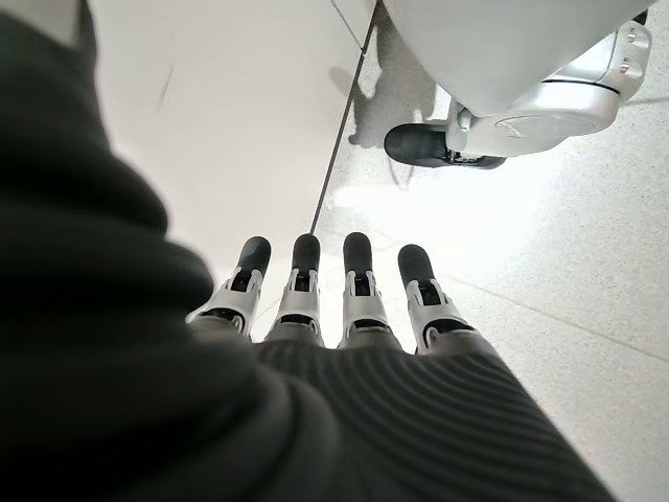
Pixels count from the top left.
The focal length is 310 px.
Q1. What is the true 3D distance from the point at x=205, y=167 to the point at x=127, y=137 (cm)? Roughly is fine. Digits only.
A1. 7

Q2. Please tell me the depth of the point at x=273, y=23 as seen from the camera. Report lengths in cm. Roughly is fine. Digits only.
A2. 25

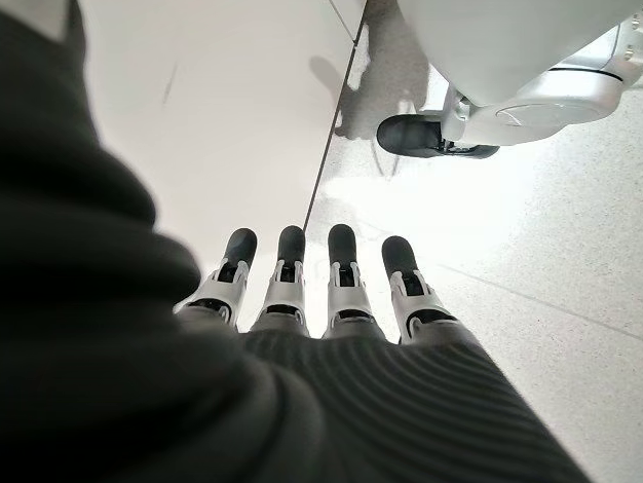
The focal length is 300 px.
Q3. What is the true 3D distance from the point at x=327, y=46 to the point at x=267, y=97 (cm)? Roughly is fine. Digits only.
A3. 13

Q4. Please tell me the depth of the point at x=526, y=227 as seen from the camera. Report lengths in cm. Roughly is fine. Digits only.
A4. 51

